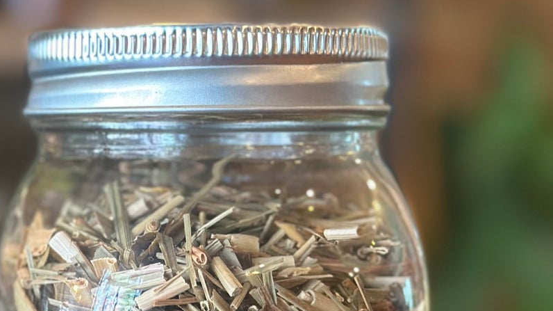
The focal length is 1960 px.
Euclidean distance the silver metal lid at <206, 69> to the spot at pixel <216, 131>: 1.5 cm
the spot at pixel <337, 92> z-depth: 37.9 cm
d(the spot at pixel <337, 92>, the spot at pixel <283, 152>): 1.6 cm
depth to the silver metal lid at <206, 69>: 37.3 cm
